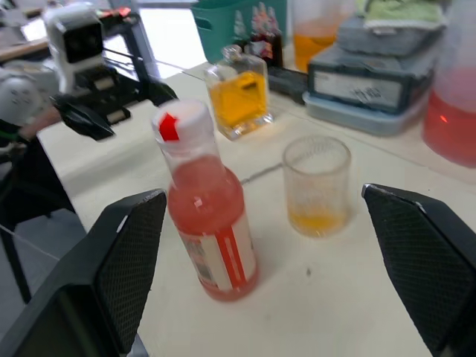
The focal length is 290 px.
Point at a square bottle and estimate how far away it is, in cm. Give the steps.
Pixel: (239, 93)
Edges: (228, 46), (251, 131)
Apparent span = sqrt((251 - 228)^2 + (131 - 46)^2) = 88 px
Actual span ≈ 14.3 cm
Distance from the camera = focal length * actual span / apparent span = 290 * 14.3 / 88 = 47.1 cm
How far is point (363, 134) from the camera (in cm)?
45.8
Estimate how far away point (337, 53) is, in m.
0.485
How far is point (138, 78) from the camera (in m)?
0.345
